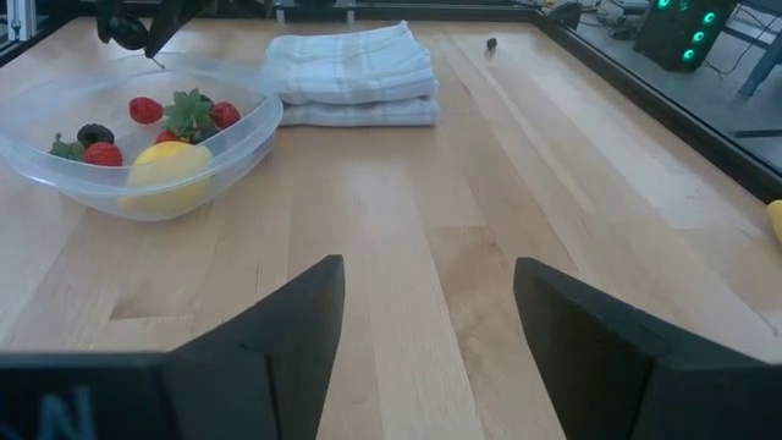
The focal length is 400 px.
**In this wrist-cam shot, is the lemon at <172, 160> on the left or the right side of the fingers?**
left

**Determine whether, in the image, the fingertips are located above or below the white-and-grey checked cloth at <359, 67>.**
below

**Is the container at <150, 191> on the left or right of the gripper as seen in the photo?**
left

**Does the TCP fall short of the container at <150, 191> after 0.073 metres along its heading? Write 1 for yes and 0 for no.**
1

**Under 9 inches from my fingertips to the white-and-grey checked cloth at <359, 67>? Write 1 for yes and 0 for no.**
0

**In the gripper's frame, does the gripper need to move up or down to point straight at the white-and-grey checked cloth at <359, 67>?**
up

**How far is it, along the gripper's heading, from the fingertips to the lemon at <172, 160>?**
5.7 inches

